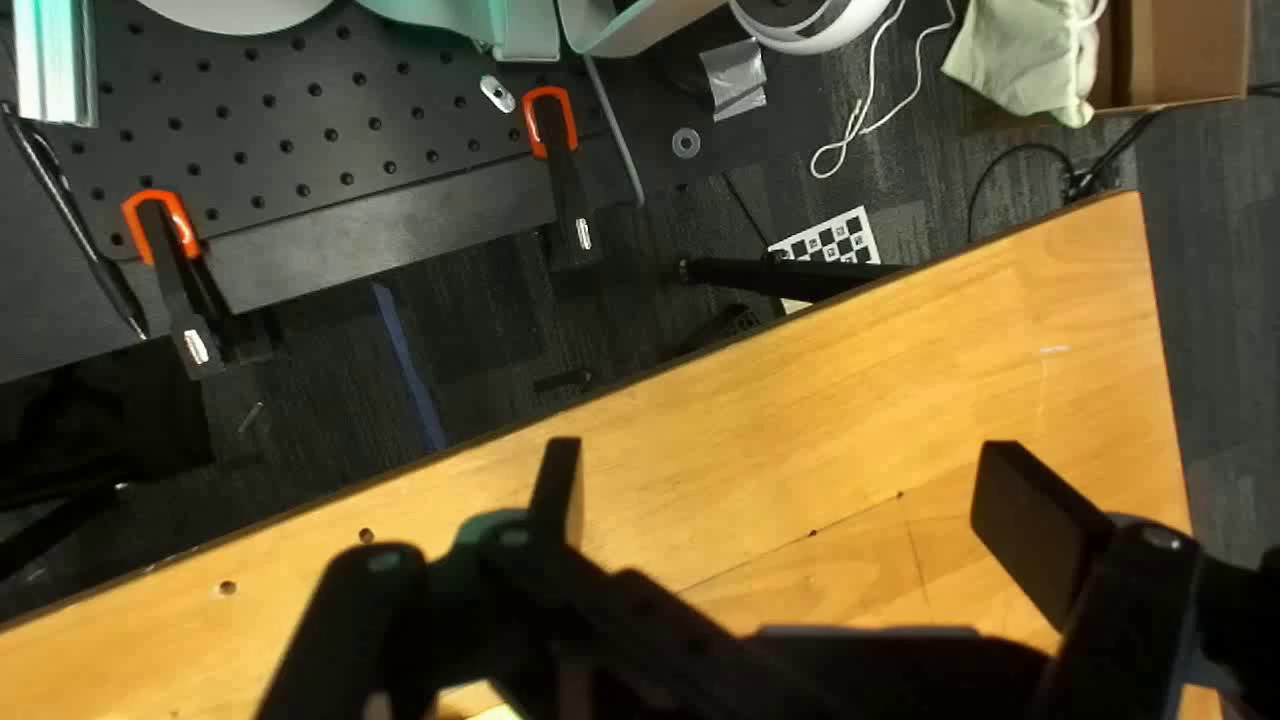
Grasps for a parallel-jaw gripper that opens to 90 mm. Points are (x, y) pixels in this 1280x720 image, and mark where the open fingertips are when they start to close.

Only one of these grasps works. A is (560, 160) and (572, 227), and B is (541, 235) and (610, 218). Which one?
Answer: B

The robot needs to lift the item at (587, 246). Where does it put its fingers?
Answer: [[533, 185], [591, 171]]

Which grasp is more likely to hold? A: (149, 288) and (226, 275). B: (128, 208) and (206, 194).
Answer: A

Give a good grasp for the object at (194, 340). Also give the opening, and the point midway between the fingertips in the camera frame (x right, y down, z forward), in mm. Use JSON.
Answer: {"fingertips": [[155, 292], [219, 275]], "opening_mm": 37, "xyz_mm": [-271, -48, 437]}

